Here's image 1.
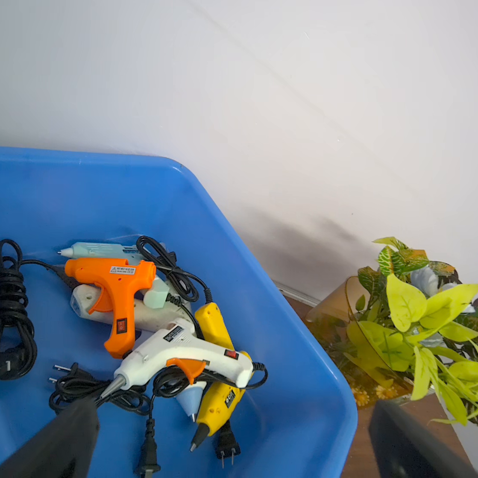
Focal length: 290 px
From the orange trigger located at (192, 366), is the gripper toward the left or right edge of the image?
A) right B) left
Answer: A) right
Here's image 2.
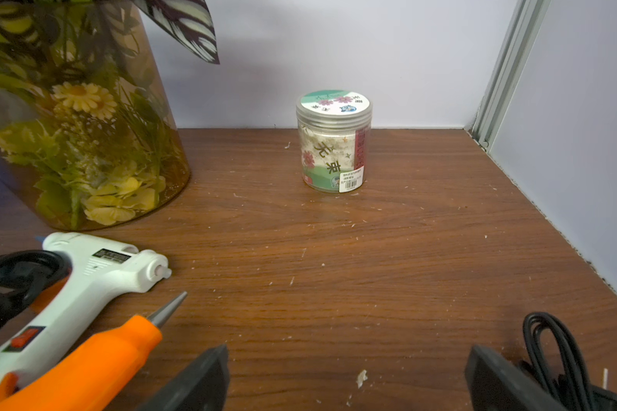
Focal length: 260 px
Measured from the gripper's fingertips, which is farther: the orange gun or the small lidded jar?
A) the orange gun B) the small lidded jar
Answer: B) the small lidded jar
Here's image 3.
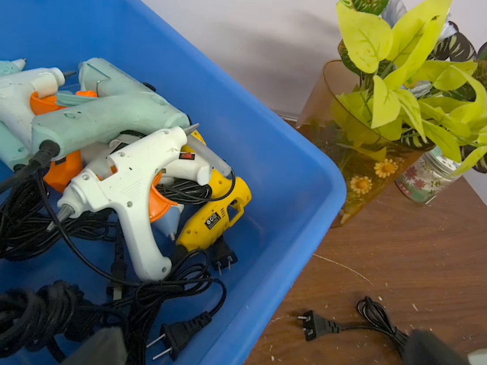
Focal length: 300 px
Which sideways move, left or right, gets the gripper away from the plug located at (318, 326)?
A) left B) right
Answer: A) left
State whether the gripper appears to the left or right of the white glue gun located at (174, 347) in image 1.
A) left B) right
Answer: B) right
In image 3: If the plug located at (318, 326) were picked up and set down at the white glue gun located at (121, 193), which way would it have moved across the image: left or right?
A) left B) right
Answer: A) left
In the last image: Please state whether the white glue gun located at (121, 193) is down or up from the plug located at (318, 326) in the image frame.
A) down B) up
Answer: B) up
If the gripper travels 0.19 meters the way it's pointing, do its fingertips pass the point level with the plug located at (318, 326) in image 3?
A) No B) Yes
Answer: B) Yes
